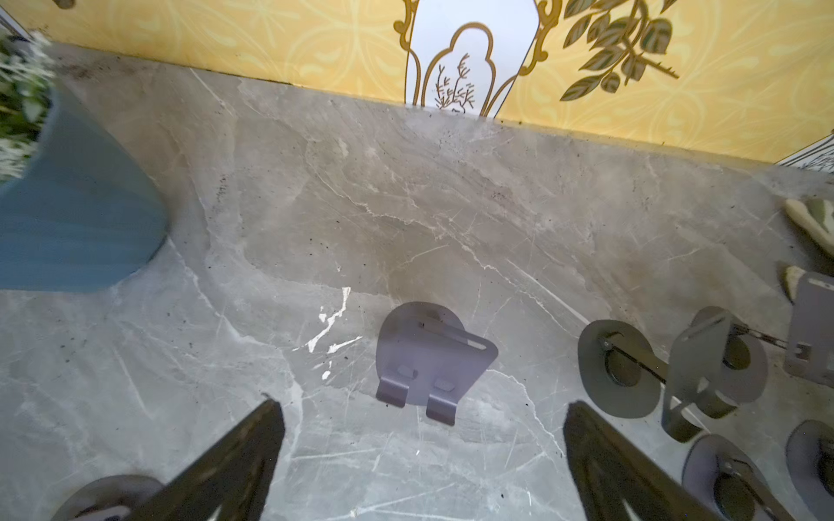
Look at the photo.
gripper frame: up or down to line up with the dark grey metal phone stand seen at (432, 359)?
down
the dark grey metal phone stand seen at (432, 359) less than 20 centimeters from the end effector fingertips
yes
